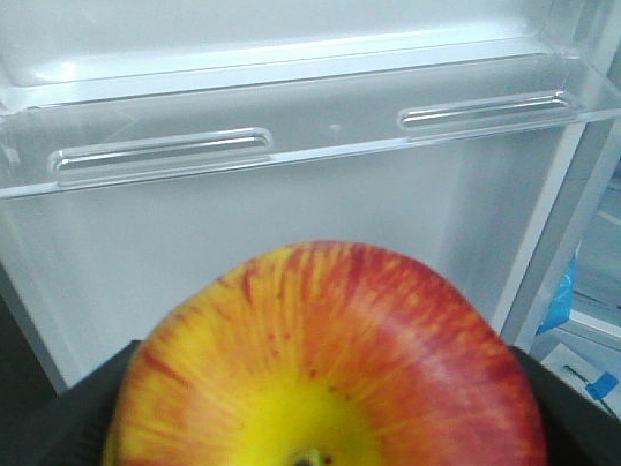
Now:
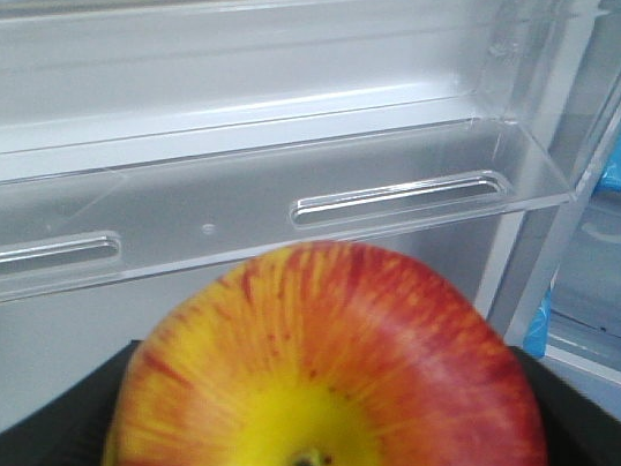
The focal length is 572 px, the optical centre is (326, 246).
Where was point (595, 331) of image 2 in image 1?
[612, 309]
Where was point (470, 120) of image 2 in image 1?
[536, 54]
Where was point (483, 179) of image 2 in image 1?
[552, 97]
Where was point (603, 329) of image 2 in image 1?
[620, 308]
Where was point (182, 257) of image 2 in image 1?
[313, 148]
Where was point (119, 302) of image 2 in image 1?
[212, 228]
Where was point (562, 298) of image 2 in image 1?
[580, 278]
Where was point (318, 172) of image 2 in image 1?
[413, 90]
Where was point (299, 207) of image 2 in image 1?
[401, 114]
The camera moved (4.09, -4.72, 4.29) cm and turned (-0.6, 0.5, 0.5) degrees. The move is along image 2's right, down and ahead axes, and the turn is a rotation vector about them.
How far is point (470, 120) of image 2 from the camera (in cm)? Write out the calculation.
Match in image 1: (536, 54)
Lens distortion: small
Without the rotation = (536, 54) rotated by (0.6, -0.5, -0.5) degrees = (529, 46)
Shift in y = 46 − 120 = -74 px
Pixels from centre = 46 − 246 = -200 px
Depth = (focal length × move down − pixels from centre × move ahead) / shift = (572 × (-4.72) − (-200) × 4.29) / (-74) = (-2699.84 − (-858)) / (-74) = -1841.84 / (-74) = 24.9 cm
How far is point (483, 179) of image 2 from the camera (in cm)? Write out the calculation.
Match in image 1: (552, 97)
Lens distortion: small
Without the rotation = (552, 97) rotated by (0.6, -0.5, -0.5) degrees = (546, 89)
Shift in y = 89 − 179 = -90 px
Pixels from centre = 89 − 246 = -157 px
Depth = (focal length × move down − pixels from centre × move ahead) / shift = (572 × (-4.72) − (-157) × 4.29) / (-90) = (-2699.84 − (-673.53)) / (-90) = -2026.31 / (-90) = 22.5 cm
